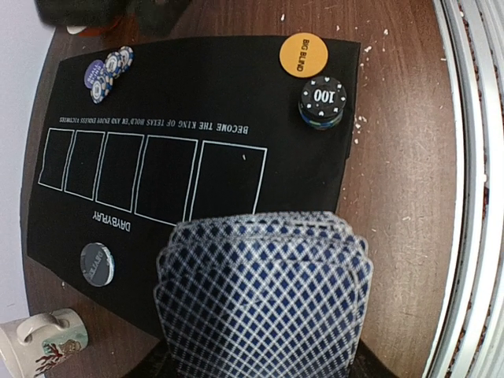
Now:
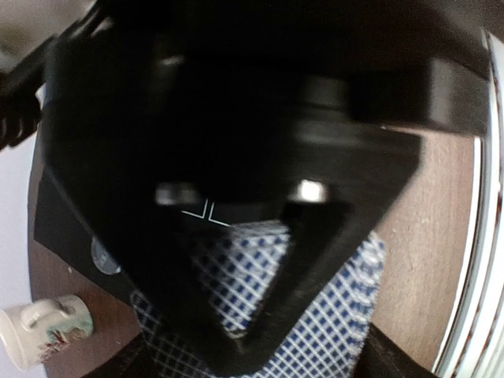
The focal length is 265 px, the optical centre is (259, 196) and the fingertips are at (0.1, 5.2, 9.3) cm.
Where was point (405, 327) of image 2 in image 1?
[392, 328]
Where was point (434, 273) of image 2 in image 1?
[419, 273]
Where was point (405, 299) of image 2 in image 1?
[390, 300]
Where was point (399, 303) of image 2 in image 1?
[385, 304]
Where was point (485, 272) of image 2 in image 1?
[475, 268]
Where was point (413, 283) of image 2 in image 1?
[397, 283]
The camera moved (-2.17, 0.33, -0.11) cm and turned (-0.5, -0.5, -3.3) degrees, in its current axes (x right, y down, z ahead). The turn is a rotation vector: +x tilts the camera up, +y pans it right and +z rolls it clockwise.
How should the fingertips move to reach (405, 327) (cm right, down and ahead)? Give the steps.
In image 1: (392, 328)
Lens distortion: too large to triangulate
Depth by eye ≈ 22.0 cm
Right of the camera ≈ 14.8 cm
Down from the camera ≈ 13.4 cm
From the fingertips = (right, down, depth) − fingertips = (14.8, 13.4, 22.0) − (0.1, 5.2, 9.3) = (14.7, 8.2, 12.7) cm
Between the fingers? no
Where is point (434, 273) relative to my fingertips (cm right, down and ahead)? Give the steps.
In image 1: (419, 273)
Lens distortion: too large to triangulate
Depth by eye ≈ 21.5 cm
Right of the camera ≈ 17.2 cm
Down from the camera ≈ 7.6 cm
From the fingertips = (right, down, depth) − fingertips = (17.2, 7.6, 21.5) − (0.1, 5.2, 9.3) = (17.1, 2.4, 12.2) cm
Between the fingers? no
